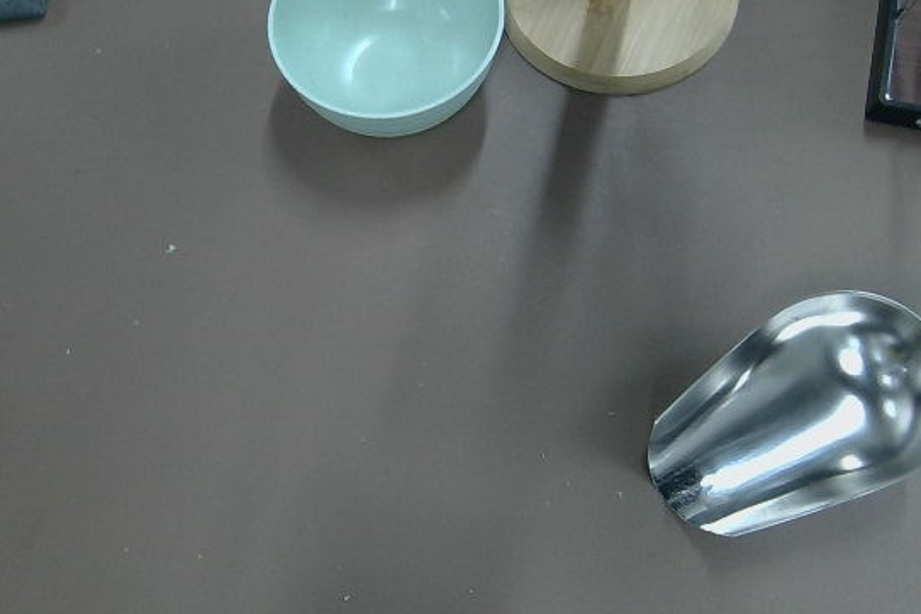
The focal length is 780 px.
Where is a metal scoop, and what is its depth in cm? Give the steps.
Position in the image: (833, 401)
Opposite edges: (785, 310), (851, 498)
Size in the image = sqrt((851 - 785)^2 + (498 - 310)^2) = 199 px
True size ≈ 9.7 cm
Distance = focal length * true size / size in the image = 780 * 9.7 / 199 = 38.0 cm
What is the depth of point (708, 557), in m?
0.402
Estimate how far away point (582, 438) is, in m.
0.424
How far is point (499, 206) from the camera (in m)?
0.468
